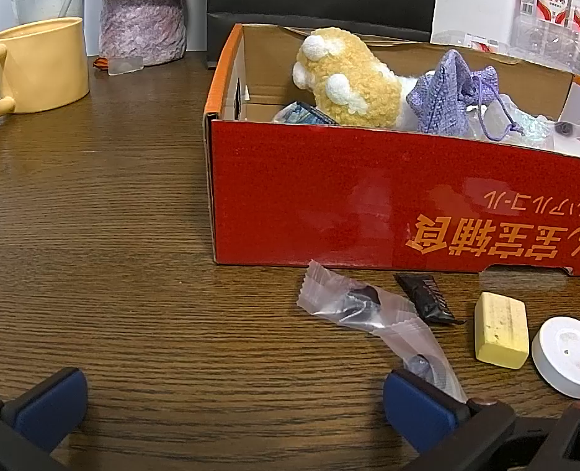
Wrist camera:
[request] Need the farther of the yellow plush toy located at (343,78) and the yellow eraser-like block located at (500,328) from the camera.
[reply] yellow plush toy
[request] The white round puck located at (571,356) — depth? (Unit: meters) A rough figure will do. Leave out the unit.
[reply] 0.16
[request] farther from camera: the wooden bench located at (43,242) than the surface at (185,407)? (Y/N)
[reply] Y
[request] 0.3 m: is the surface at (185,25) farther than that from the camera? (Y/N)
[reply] Y
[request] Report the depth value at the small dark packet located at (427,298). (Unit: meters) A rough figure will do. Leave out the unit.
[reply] 0.19
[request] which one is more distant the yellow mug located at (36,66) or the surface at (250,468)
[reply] yellow mug located at (36,66)
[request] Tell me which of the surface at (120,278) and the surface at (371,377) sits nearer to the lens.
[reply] surface at (371,377)
